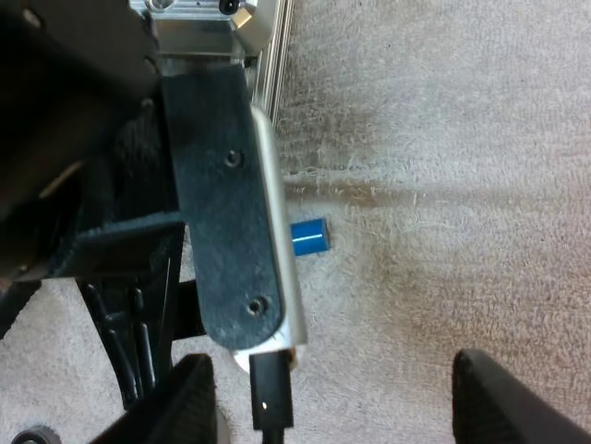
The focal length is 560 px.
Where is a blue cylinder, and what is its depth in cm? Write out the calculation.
Location: (310, 240)
Edges: (307, 221), (313, 252)
Span in the image = sqrt((313 - 307)**2 + (252 - 221)**2) = 32 px
Actual span ~ 1.7 cm
Distance from the camera = focal length * actual span / span in the image = 560 * 1.7 / 32 = 29.8 cm
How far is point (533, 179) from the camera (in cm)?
28.7
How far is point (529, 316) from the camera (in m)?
0.281
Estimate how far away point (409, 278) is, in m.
0.297
